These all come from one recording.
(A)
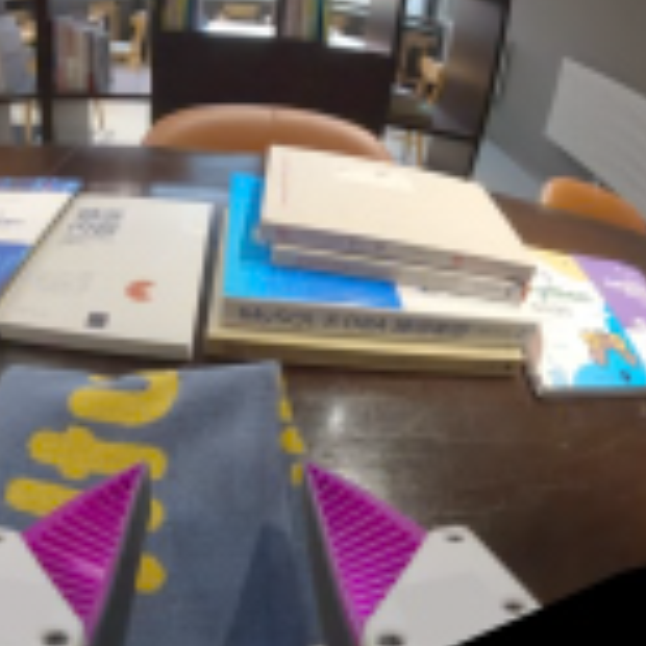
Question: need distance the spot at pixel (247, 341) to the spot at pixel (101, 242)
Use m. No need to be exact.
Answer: roughly 0.17 m

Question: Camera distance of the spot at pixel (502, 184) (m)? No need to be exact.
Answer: roughly 3.21 m

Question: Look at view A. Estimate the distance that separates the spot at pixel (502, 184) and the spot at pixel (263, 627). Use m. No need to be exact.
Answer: roughly 3.57 m

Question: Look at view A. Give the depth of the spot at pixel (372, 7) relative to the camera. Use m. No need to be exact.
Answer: roughly 1.36 m

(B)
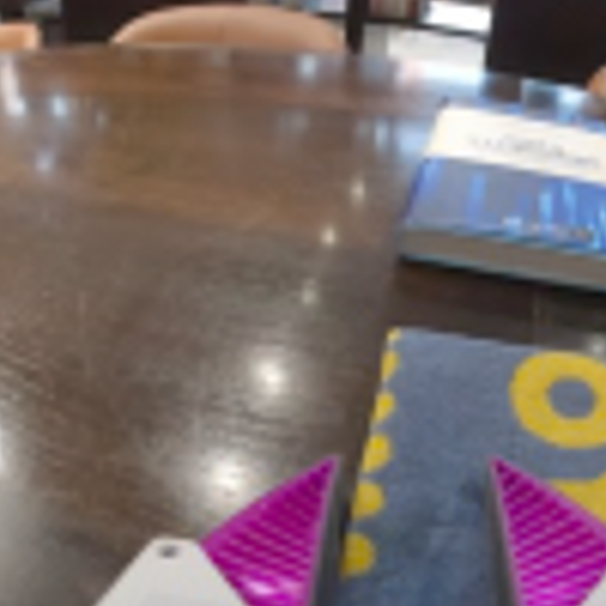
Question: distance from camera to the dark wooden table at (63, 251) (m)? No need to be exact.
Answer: roughly 0.32 m

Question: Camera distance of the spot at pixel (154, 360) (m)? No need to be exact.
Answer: roughly 0.26 m

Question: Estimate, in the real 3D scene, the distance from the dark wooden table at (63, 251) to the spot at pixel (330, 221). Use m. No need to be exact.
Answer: roughly 0.18 m

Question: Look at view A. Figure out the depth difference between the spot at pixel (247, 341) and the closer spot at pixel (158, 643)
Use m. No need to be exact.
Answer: roughly 0.17 m

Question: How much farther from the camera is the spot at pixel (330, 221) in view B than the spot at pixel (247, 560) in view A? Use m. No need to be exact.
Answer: 0.16 m

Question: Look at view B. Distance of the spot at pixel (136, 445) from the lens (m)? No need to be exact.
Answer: roughly 0.22 m

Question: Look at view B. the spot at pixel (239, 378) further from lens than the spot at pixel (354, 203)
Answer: no

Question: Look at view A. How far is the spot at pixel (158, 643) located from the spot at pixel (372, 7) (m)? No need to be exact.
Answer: roughly 1.77 m

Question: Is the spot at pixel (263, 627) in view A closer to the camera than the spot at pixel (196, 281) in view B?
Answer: yes

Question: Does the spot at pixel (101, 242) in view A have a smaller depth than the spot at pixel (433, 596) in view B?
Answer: no

